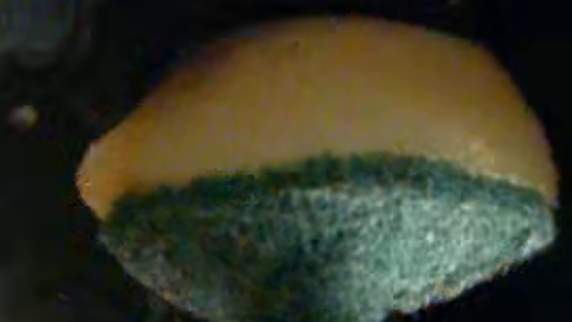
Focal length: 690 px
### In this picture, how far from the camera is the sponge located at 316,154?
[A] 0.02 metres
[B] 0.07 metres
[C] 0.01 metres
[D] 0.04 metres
B

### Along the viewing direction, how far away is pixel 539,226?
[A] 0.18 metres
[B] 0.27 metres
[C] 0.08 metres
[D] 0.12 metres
C

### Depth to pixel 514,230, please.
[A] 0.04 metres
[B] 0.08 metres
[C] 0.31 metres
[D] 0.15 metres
B

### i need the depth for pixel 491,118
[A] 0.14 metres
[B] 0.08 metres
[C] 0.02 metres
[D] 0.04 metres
B

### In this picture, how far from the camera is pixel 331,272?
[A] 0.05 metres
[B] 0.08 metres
B

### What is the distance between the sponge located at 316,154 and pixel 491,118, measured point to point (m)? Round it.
0.02 metres.

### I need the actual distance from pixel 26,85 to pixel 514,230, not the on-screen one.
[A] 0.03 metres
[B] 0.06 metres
B

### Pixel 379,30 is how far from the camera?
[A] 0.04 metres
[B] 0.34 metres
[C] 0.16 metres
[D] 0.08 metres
D

